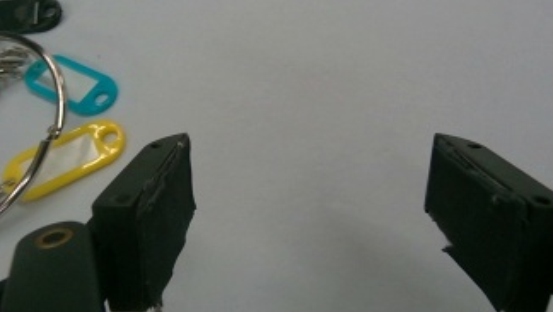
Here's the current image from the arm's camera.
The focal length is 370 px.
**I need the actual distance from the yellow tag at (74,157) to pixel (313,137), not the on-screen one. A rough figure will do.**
Straight line: 10 cm.

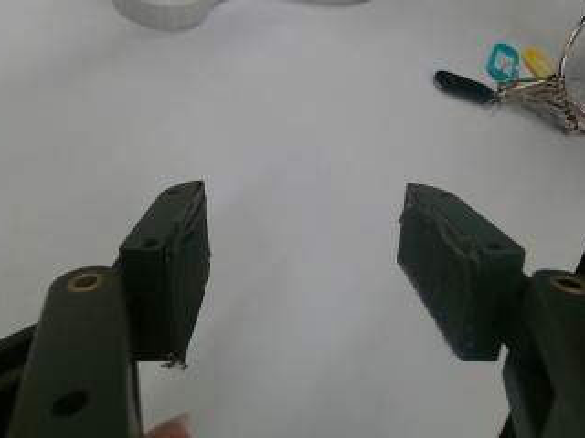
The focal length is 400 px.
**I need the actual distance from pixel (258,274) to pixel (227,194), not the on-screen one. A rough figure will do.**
Straight line: 4 cm.

